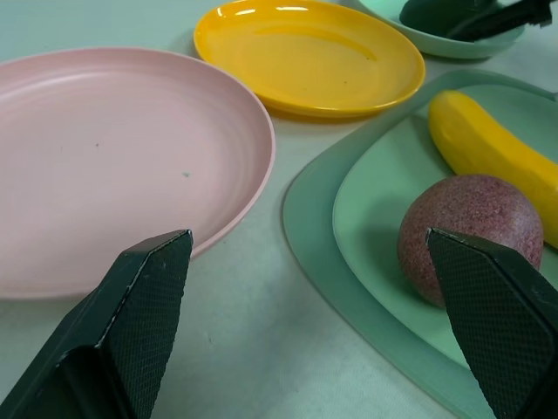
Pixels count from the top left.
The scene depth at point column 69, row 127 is 21.3 cm.
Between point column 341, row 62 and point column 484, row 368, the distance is 29.7 cm.
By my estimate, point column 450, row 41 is 32.8 cm from the camera.
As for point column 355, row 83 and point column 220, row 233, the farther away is point column 355, row 83.
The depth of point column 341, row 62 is 31.7 cm.
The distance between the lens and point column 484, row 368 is 7.6 cm.
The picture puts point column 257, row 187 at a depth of 17.2 cm.
